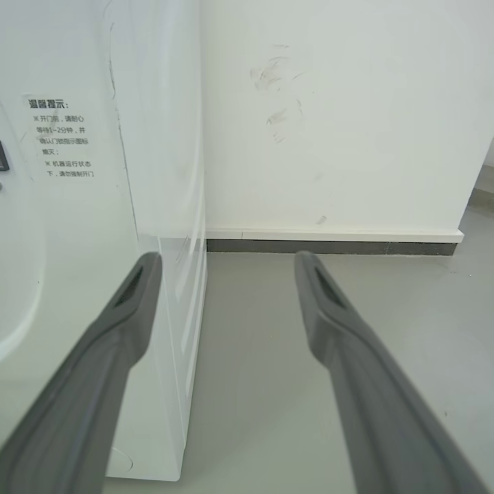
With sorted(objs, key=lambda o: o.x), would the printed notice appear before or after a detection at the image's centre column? Before
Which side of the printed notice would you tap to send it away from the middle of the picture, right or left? Right
